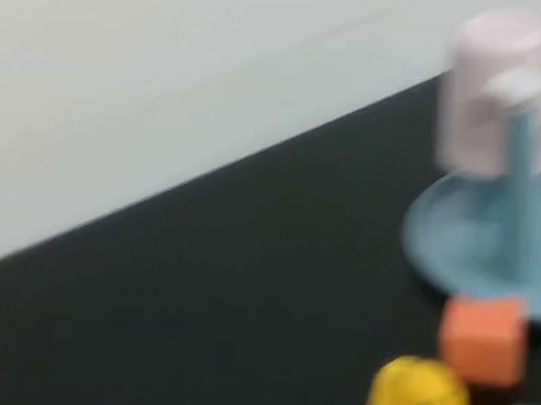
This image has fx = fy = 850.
[request] Can you tell me whether the cup located at (x=494, y=87) or point (x=129, y=174) is closer to the camera?
[reply] the cup located at (x=494, y=87)
